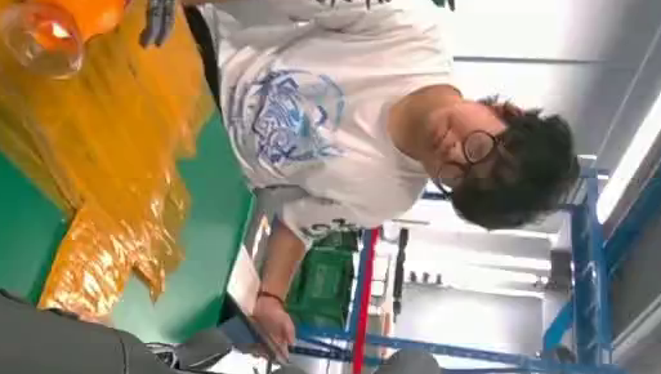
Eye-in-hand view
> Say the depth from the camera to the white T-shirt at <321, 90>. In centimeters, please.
I'd say 88.4 centimeters.
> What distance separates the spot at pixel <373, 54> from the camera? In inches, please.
Looks like 34.0 inches.
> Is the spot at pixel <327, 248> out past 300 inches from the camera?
No.
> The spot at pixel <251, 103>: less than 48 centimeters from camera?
No.
